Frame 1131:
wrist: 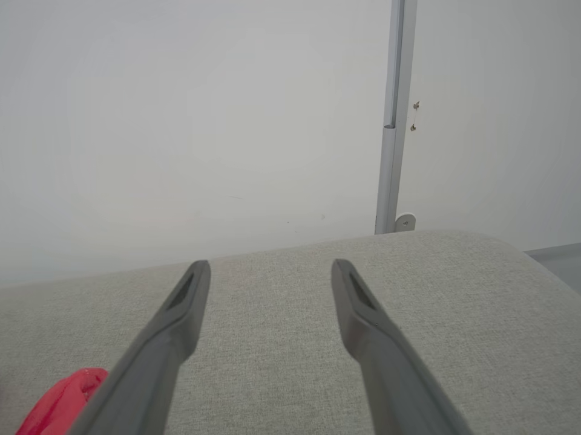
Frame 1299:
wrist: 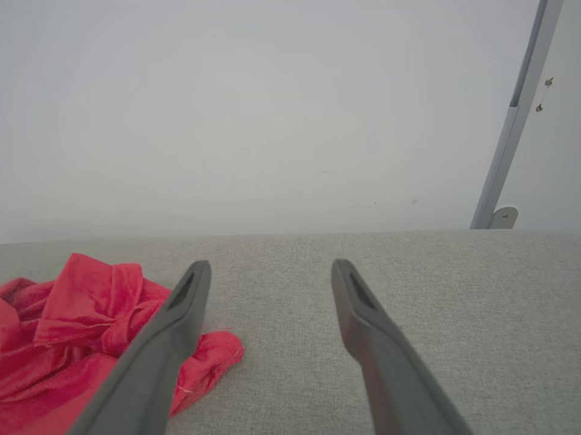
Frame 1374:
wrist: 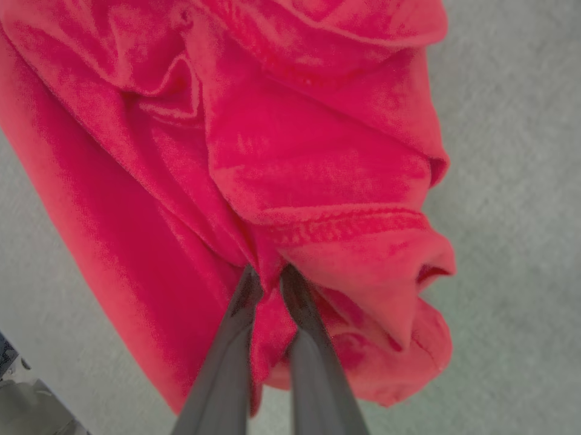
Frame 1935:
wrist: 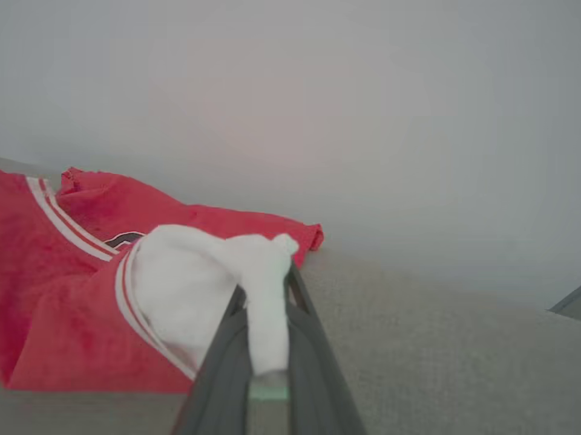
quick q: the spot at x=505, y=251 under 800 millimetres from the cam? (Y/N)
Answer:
Y
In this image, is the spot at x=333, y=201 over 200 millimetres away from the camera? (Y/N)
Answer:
Y
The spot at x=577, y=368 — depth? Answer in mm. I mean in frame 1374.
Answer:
125 millimetres
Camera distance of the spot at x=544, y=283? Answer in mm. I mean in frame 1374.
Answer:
123 millimetres
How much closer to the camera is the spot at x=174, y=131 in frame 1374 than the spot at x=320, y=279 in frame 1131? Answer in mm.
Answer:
224 millimetres
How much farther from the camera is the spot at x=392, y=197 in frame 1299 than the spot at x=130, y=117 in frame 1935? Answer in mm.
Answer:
165 millimetres
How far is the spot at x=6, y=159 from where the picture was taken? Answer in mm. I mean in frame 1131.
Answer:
402 millimetres
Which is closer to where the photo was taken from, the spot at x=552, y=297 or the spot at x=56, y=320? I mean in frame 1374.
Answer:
the spot at x=552, y=297
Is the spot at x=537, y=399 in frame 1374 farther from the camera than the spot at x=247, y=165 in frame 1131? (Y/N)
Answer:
N
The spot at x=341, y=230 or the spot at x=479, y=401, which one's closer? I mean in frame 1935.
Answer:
the spot at x=479, y=401
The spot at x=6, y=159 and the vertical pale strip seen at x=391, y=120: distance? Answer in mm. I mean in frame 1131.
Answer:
629 millimetres
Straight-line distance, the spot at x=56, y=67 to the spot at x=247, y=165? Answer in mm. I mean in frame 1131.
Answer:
297 millimetres
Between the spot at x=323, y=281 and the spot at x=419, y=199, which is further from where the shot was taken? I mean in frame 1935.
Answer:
the spot at x=419, y=199
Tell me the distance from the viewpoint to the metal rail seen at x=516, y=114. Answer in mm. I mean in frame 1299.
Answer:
481 millimetres
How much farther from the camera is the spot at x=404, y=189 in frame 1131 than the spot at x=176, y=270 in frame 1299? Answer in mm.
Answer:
270 millimetres
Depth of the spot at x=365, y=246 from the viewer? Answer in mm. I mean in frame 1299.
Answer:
362 millimetres
